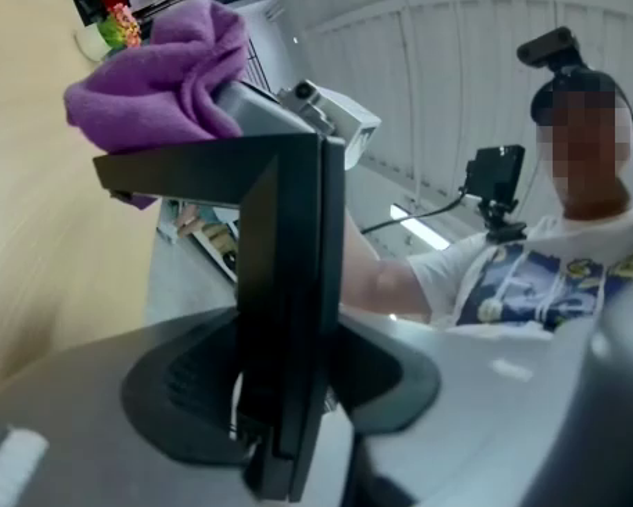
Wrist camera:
Between the surface at (229, 233) and the surface at (424, 63), the one that lies farther from the camera is the surface at (229, 233).
The camera is separated from the surface at (233, 252) by 2.93 meters.
Measured from the camera, the surface at (377, 40) is 1.37 meters away.
In this image, the depth of the surface at (378, 182) is roughly 2.87 meters.
Comparing how far the surface at (233, 45) and the surface at (83, 243) are from the camera, the nearer is the surface at (233, 45).
